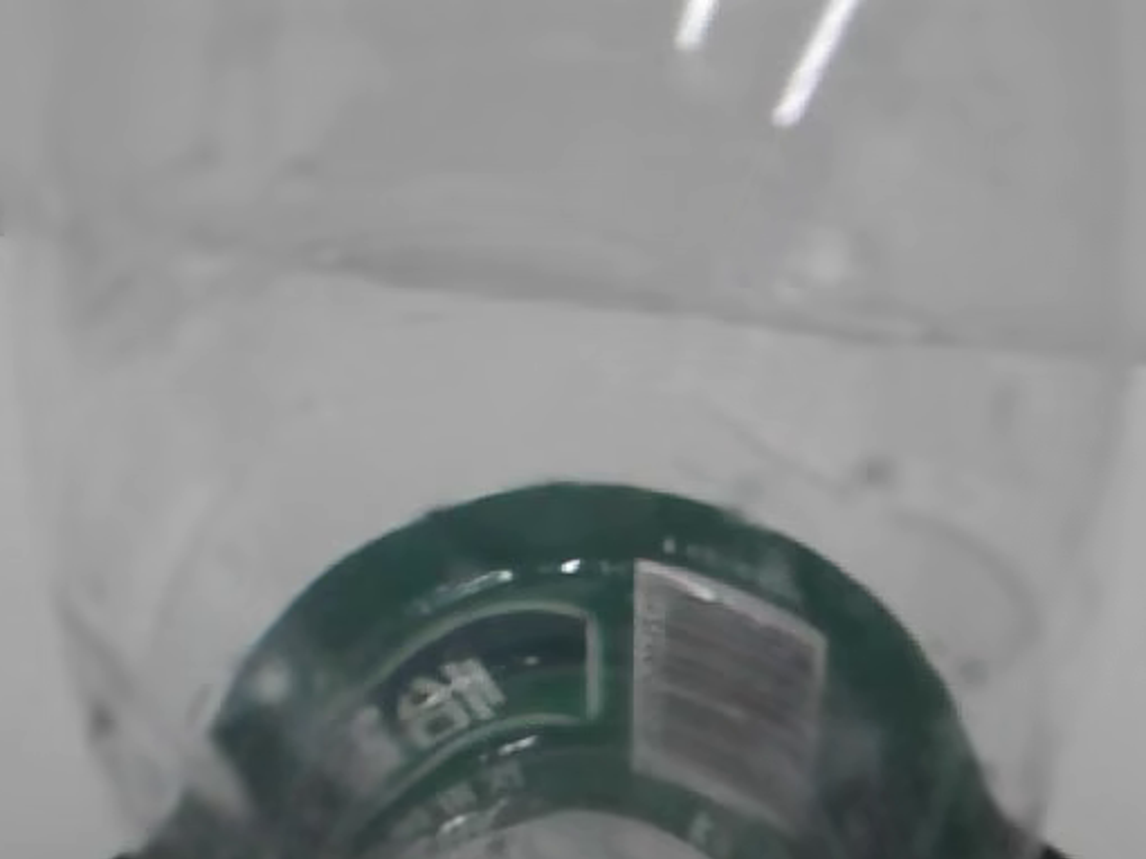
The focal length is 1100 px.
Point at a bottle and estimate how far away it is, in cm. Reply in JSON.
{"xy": [576, 414], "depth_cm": 31.4}
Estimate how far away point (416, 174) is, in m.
0.374
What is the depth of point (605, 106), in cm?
35.7
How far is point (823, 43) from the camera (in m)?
0.341
